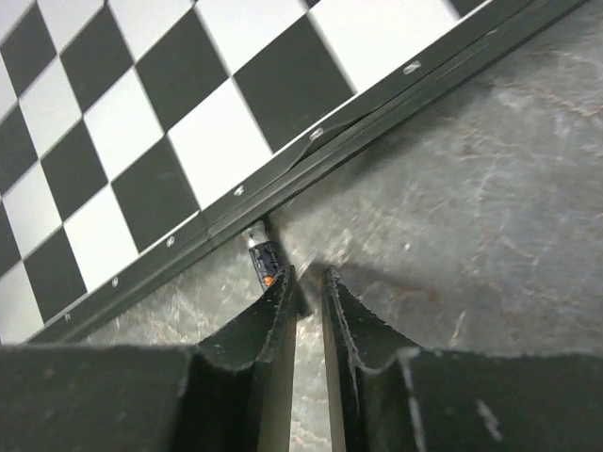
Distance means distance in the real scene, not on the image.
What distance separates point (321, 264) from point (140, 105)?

Around 9.8cm.

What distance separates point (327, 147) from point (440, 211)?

Around 4.4cm.

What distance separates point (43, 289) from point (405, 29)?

Around 19.2cm.

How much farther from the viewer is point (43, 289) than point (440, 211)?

5.9cm farther.

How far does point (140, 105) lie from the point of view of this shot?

Approximately 16.8cm.

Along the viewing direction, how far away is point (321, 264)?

About 15.5cm from the camera.

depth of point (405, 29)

I'd estimate 12.2cm.

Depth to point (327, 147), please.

Roughly 13.2cm from the viewpoint.

